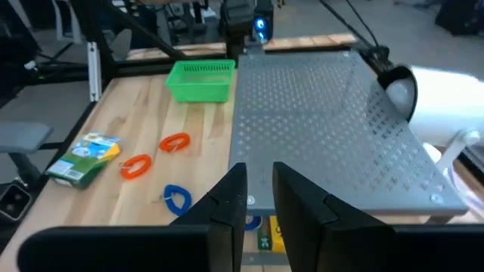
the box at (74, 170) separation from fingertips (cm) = 42
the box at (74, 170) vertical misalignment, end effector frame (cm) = down by 15
